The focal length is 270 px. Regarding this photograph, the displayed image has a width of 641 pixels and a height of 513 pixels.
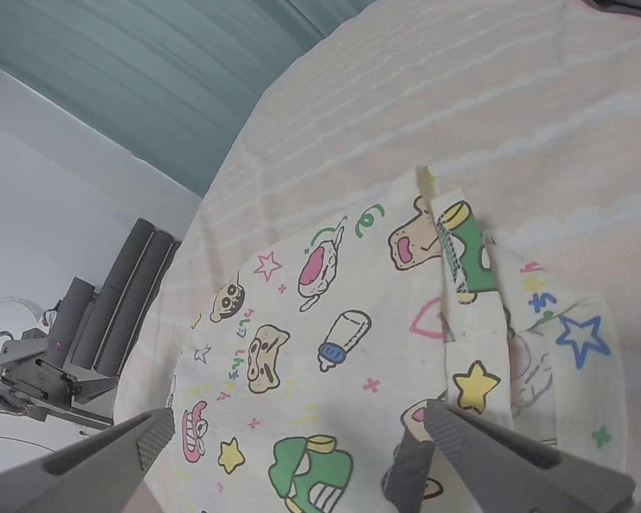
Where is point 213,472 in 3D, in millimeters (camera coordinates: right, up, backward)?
(-64, -135, -127)

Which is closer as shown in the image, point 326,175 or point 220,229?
point 326,175

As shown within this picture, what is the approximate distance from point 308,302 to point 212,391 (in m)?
0.104

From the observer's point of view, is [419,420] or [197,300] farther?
[197,300]

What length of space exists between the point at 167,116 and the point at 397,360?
209.2cm

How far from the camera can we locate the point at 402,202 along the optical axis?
14.4cm

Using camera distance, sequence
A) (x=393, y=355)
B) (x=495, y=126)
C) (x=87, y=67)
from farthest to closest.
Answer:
(x=87, y=67)
(x=495, y=126)
(x=393, y=355)

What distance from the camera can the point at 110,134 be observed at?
1.643 metres

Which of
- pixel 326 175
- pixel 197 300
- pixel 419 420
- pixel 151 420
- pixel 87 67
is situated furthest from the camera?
pixel 87 67

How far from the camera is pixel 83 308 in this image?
4.482 ft

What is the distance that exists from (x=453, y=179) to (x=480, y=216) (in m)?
0.043

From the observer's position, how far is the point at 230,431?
0.139 m

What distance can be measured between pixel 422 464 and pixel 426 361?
0.046m

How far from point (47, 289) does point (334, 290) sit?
87.68 inches

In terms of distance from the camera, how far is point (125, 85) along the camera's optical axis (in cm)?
132.8

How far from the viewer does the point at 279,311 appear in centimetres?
19.5

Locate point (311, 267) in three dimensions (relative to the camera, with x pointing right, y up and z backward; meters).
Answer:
(-0.006, -0.008, -0.189)

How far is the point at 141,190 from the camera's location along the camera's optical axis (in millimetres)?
1853

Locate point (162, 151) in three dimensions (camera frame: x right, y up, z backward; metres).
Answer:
(-1.218, 0.855, -1.819)

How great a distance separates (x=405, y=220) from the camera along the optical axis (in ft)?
0.463

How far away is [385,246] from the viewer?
0.148m

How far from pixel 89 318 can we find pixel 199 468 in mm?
1929
